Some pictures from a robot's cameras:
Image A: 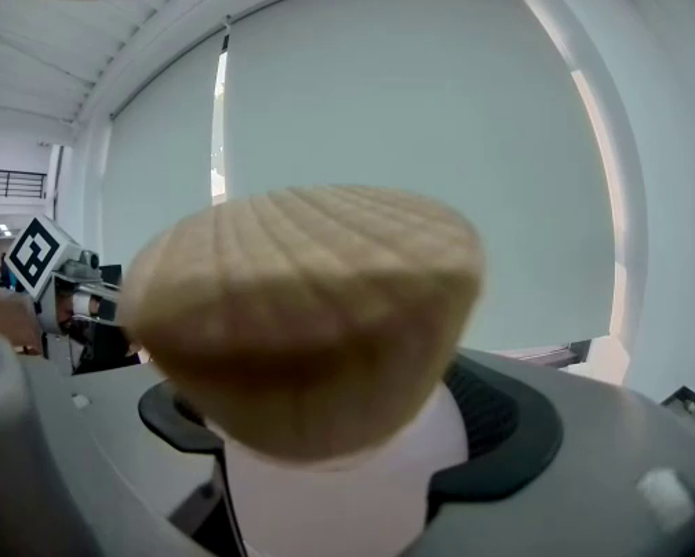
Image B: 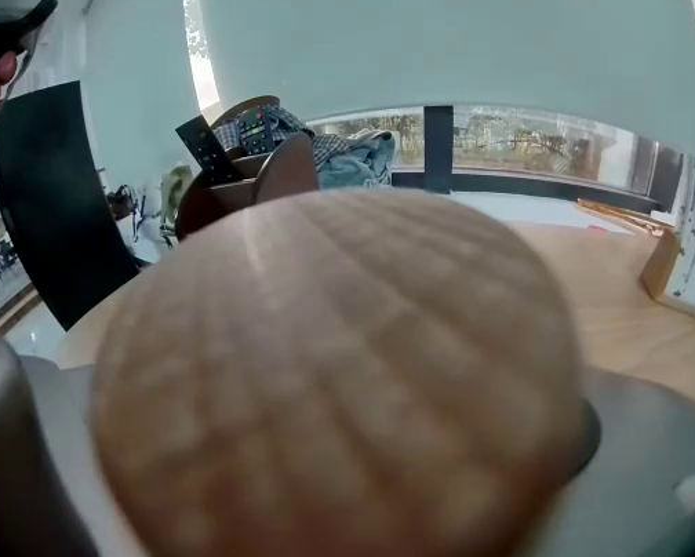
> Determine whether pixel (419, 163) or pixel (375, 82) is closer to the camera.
Pixel (375, 82)
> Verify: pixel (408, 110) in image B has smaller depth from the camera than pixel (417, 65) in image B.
No
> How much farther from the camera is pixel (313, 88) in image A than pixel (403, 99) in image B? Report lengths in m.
0.274 metres
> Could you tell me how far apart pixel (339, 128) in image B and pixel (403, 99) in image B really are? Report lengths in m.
Approximately 0.248 metres
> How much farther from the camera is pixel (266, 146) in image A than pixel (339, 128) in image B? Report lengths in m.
0.198 metres
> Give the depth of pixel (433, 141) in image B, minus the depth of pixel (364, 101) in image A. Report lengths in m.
-0.188 metres
